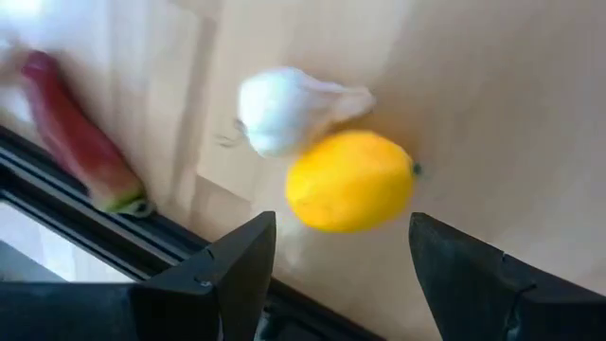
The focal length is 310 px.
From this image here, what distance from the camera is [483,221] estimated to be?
172 mm

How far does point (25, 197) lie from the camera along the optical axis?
0.297 meters

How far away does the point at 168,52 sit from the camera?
0.194 metres

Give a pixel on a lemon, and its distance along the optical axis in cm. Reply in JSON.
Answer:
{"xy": [350, 182], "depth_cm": 13.9}

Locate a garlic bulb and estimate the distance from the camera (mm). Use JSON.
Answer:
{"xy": [283, 108], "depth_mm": 142}

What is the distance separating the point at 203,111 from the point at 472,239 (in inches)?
6.93

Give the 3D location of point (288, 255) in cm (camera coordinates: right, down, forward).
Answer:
(-1.3, 6.2, 23.3)

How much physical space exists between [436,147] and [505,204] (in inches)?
1.90

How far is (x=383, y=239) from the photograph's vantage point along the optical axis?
0.199 metres

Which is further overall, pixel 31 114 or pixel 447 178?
pixel 31 114

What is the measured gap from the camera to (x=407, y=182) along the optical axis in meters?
0.144

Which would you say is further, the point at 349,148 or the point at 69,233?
the point at 69,233

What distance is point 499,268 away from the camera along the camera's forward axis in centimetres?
6.6

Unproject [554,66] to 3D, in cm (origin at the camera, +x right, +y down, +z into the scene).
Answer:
(10.9, -4.7, 13.3)

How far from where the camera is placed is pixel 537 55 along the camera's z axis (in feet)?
0.437

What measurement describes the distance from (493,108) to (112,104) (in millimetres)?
250

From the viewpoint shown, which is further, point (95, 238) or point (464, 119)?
point (95, 238)

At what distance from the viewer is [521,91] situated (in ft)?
0.461

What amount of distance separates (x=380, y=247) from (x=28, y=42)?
0.298 m

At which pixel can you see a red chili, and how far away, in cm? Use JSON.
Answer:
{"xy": [77, 133], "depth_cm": 22.6}
